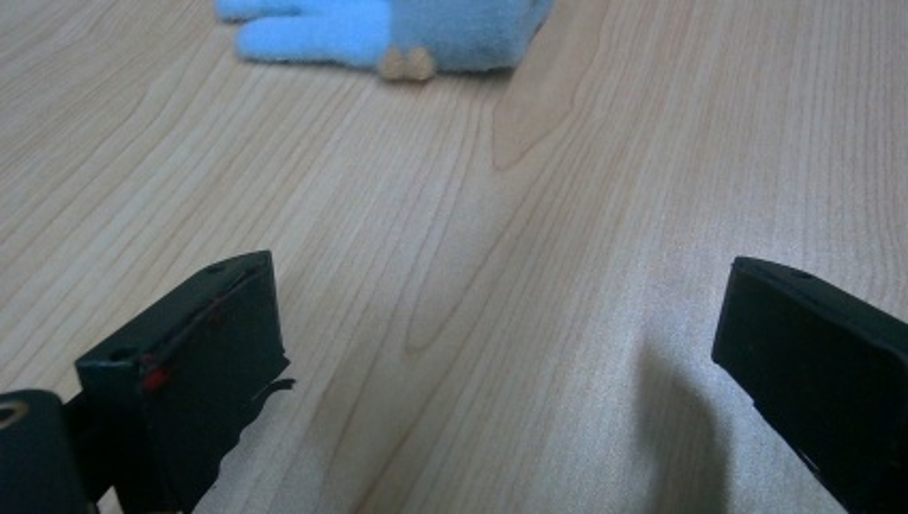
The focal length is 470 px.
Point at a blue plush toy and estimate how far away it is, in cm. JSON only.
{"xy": [405, 37], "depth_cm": 14.7}
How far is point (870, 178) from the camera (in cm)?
12.5
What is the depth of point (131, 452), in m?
0.057
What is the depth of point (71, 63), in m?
0.175
